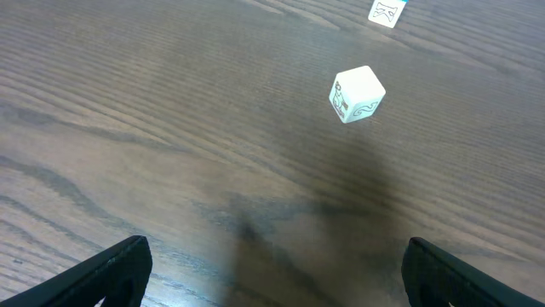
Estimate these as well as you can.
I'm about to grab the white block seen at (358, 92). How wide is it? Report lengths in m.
0.040 meters, roughly.

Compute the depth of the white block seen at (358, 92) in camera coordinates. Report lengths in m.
It's 0.208 meters away.

